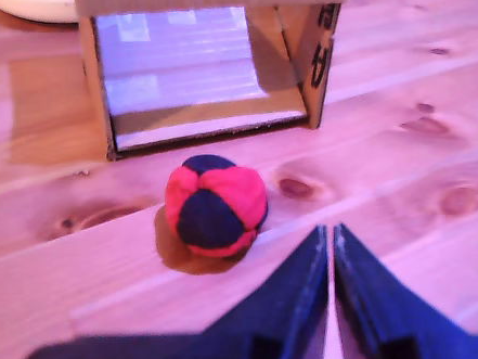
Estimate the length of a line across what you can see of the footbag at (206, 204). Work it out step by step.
Actual size ≈ 5.2 cm
Endpoints: (166, 191), (262, 223)
Size in the image = √((262 - 166)² + (223 - 191)²) = 101 px
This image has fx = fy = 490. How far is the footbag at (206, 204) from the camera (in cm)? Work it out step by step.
Depth = focal length · actual size / size in the image = 490 · 5.2 / 101 = 25.2 cm
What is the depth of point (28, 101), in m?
0.342
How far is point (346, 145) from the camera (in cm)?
34.1
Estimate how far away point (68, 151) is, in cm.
30.8
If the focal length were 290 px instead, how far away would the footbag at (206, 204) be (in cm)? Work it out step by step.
Depth = focal length · actual size / size in the image = 290 · 5.2 / 101 = 14.9 cm
